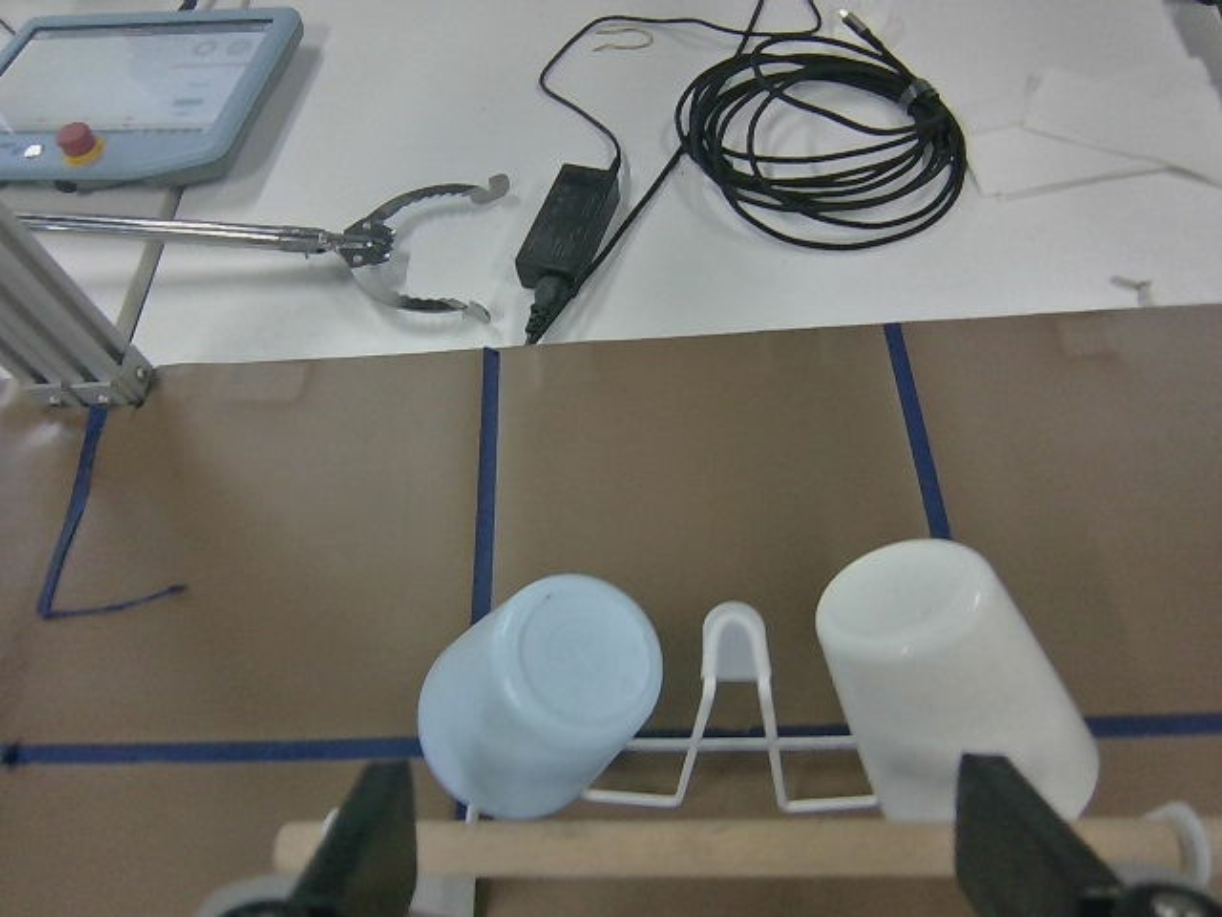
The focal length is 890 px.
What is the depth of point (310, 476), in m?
0.507
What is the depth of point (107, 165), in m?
0.699
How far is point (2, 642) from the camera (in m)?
0.486
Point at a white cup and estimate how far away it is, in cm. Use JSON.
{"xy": [531, 702], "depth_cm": 29.7}
